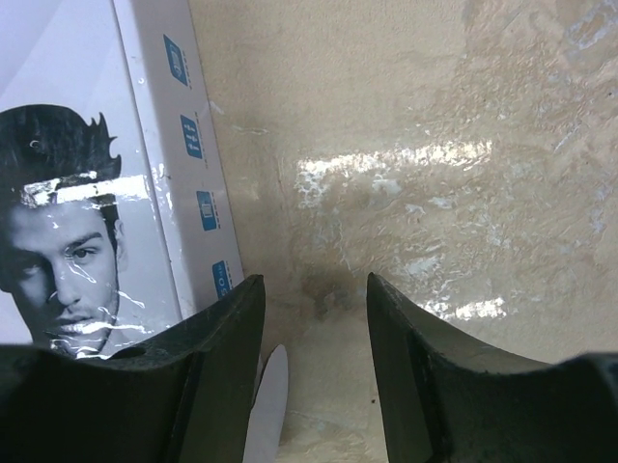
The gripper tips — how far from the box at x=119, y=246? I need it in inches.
Approximately 2.8 inches.
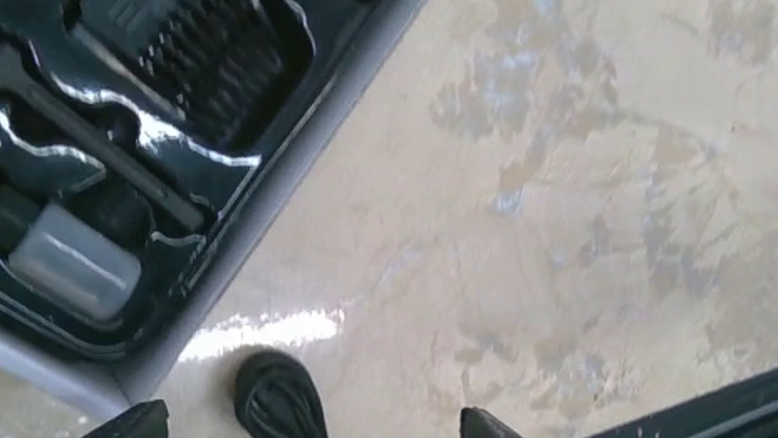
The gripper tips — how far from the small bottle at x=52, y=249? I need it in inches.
Approximately 3.4 inches.
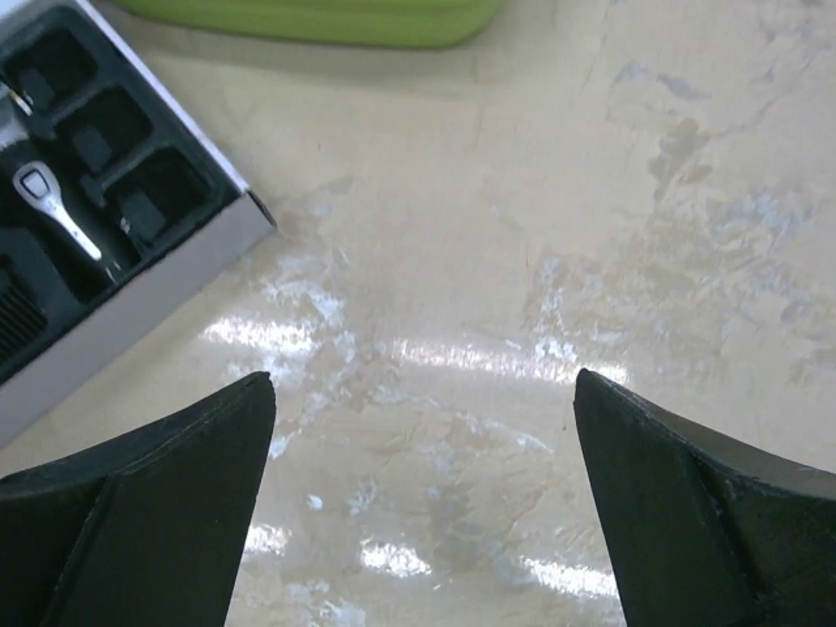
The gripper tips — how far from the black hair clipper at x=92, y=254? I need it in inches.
Approximately 11.0 inches.
